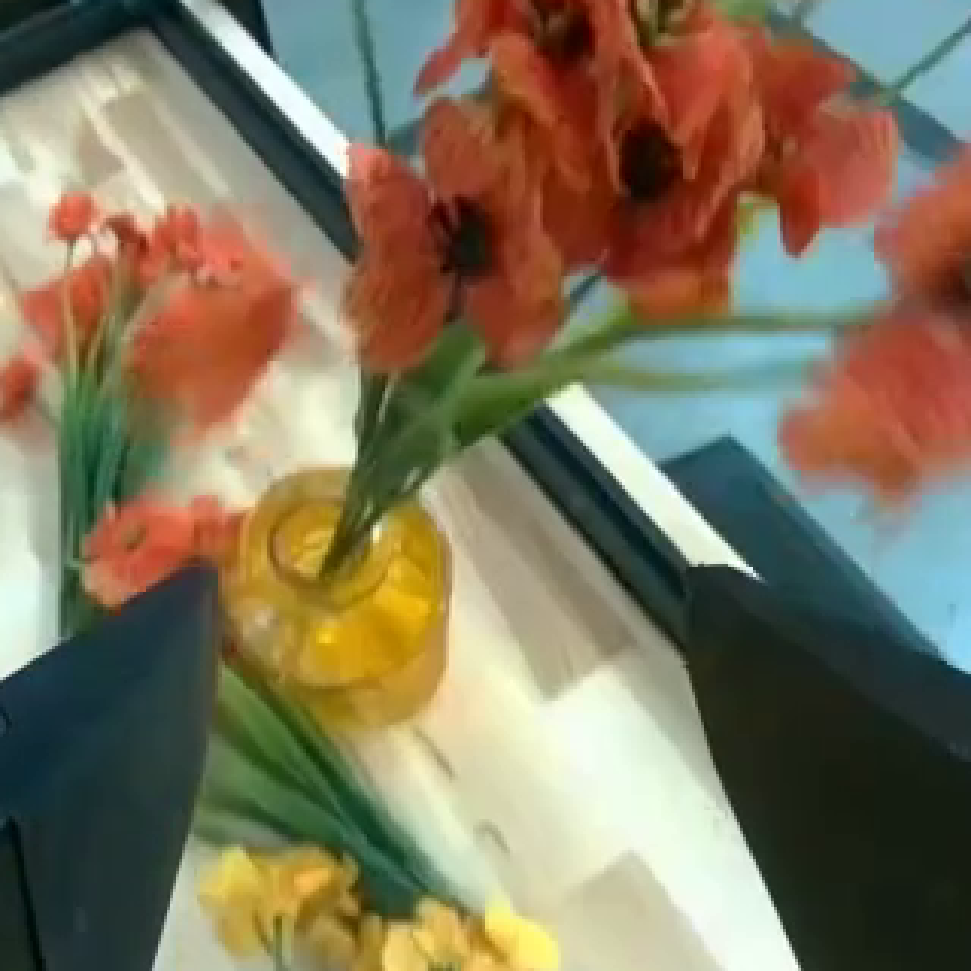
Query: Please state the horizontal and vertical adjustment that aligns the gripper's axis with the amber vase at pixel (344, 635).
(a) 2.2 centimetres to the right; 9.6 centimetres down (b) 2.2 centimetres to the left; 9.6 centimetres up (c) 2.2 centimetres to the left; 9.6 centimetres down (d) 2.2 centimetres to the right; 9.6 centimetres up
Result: (c) 2.2 centimetres to the left; 9.6 centimetres down
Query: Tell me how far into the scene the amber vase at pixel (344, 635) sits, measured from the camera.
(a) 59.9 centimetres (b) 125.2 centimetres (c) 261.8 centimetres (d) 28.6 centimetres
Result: (d) 28.6 centimetres
